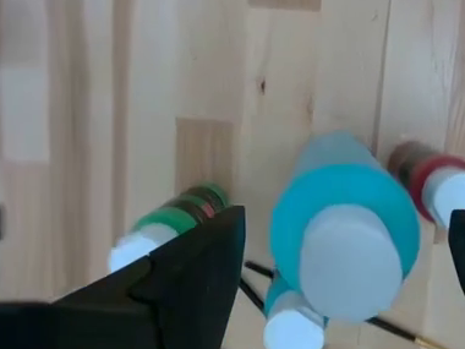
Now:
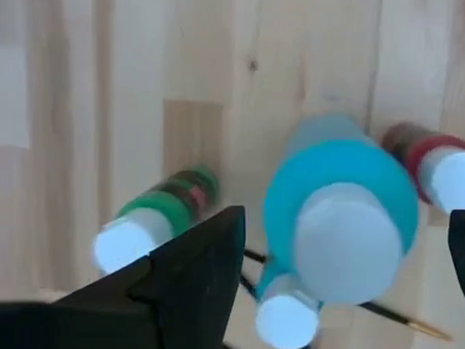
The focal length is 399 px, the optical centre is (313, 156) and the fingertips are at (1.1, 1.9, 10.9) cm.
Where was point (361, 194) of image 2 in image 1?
[364, 216]
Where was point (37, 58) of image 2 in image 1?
[57, 78]
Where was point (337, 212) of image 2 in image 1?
[340, 232]
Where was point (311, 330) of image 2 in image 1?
[317, 345]
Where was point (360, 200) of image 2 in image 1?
[363, 221]
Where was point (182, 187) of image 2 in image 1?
[194, 204]
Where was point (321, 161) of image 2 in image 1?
[327, 182]
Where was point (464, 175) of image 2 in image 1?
out of view
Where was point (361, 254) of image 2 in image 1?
[363, 271]
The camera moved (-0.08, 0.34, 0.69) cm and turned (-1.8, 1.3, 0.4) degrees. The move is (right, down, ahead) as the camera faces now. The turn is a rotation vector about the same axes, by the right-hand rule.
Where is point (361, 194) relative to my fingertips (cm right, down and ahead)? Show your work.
Match in image 1: (364, 216)
Lens distortion: small, but the point shifts too little to triangulate reliably
Depth ~ 10.4 cm
Right of the camera = (x - centre x) * depth / focal length = (361 - 313) * 10.4 / 399 = 1.3 cm
Down from the camera = (y - centre y) * depth / focal length = (194 - 156) * 10.4 / 399 = 1.0 cm
Offset = (right, down, depth) - fingertips = (1.3, 1.0, 10.4) - (1.1, 1.9, 10.9) = (0.2, -0.9, -0.5) cm
If I closed now, would that point be between the fingertips? yes
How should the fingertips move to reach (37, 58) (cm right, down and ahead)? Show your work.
Match in image 1: (57, 78)
Lens distortion: small
Corrected for the turn = (57, 78) rotated by (1.8, -1.3, -0.4) degrees = (42, 65)
Disparity in y = 65 - 58 = 7 px, too small to triangulate
Depth ~ 24.9 cm
Right of the camera ~ -17.4 cm
Down from the camera ~ -6.2 cm
Offset = (right, down, depth) - fingertips = (-17.4, -6.2, 24.9) - (1.1, 1.9, 10.9) = (-18.5, -8.1, 14.0) cm
If I closed now, would that point be between the fingertips? no
